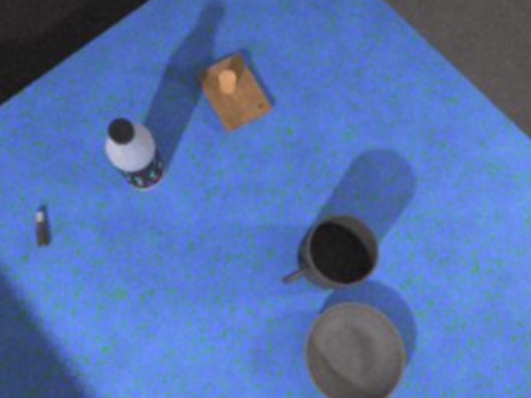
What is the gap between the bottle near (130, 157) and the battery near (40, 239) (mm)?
about 129 mm
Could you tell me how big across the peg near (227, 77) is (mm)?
about 26 mm
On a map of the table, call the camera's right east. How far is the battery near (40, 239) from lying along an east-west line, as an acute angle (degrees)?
about 75 deg
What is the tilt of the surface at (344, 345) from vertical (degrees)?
about 90 deg
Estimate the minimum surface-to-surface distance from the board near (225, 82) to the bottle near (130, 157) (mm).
about 108 mm
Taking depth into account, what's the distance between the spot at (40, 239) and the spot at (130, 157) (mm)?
about 219 mm
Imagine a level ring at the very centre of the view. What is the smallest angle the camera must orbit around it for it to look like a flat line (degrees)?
about 78 deg
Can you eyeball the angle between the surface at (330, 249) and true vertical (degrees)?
about 90 deg
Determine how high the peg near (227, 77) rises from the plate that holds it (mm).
about 31 mm
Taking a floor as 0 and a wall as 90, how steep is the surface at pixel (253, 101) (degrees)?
about 2 deg
